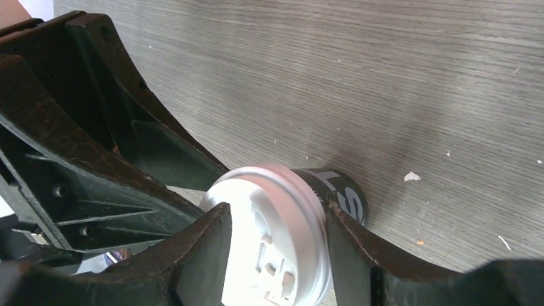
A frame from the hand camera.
Query: How far is the white sip lid at x=278, y=275 from me, looking through this camera?
Result: 0.139m.
